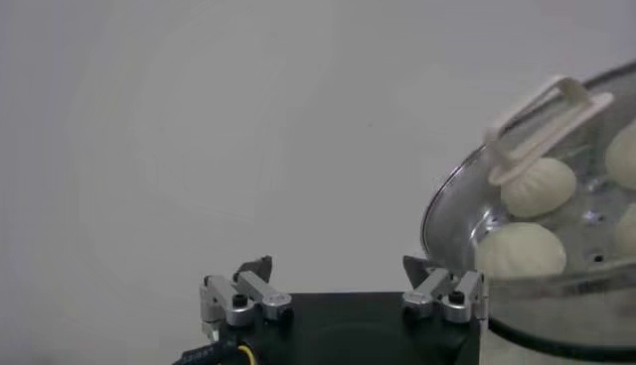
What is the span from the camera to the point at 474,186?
15.77 inches

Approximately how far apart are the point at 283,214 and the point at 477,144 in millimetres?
377

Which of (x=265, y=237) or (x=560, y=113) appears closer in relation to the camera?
(x=560, y=113)

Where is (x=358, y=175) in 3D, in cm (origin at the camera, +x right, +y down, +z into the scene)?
(6.7, -1.9, 59.6)

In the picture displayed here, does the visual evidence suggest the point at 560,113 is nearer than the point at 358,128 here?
Yes

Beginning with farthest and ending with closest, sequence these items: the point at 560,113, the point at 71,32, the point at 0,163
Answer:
the point at 0,163, the point at 71,32, the point at 560,113

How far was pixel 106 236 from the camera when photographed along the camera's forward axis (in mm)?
608

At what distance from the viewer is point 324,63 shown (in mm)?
557

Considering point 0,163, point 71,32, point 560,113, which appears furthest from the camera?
point 0,163

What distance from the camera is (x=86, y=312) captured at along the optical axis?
635mm

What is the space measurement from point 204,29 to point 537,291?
57.6cm

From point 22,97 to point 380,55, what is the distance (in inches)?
24.31

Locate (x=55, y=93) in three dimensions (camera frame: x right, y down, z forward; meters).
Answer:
(-0.457, -0.158, 0.554)

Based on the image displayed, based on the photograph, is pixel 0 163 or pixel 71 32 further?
pixel 0 163

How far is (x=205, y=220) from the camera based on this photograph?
60.6 centimetres

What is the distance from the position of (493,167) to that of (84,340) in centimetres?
79.9

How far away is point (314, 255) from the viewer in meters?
0.621

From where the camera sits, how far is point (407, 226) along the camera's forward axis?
2.020 feet

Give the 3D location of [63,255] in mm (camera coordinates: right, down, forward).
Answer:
(-490, 133, 613)

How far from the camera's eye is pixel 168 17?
53.6 centimetres

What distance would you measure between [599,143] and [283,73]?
0.447 m

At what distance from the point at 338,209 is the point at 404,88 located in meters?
0.246

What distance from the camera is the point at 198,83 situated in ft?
1.829
